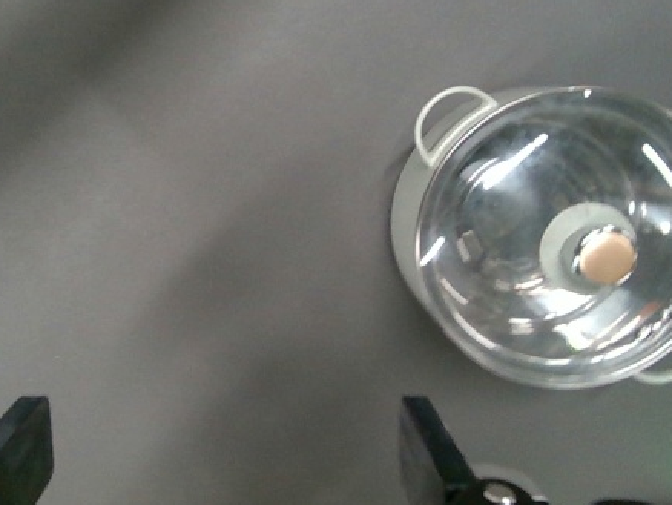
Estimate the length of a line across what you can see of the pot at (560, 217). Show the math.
Real size ~ 23.6 cm
Opposite edges: (560, 89), (560, 387)
Size in pixels = 387 - 89 = 298 px
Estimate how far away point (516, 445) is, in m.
0.630
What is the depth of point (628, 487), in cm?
62.8
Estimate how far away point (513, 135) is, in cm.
53.8
